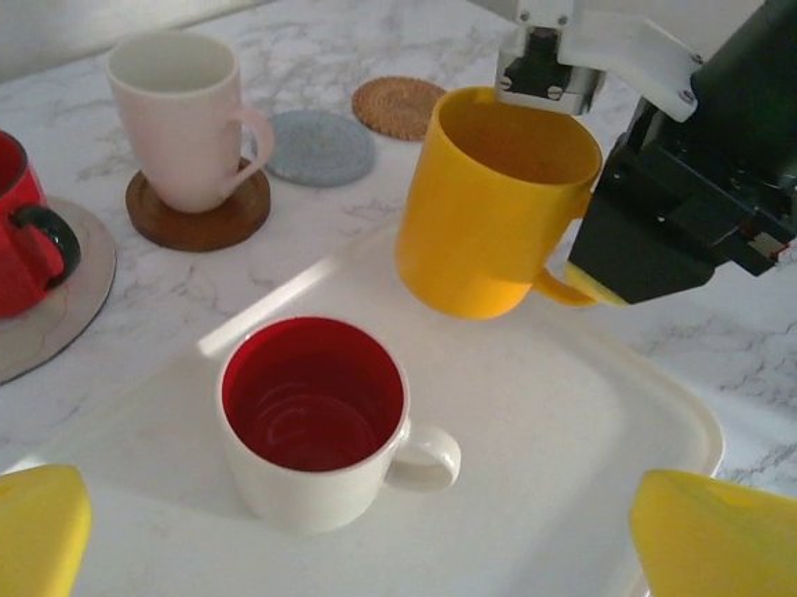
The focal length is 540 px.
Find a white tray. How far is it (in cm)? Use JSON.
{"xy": [563, 455], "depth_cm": 31.5}
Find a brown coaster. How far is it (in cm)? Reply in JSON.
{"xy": [197, 221], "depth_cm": 39.8}
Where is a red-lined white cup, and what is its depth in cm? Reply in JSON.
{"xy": [315, 421], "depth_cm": 30.6}
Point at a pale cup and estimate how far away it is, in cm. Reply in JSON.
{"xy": [184, 117], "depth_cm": 32.6}
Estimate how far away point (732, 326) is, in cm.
39.2
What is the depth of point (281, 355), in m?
0.275
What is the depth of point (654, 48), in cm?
19.8
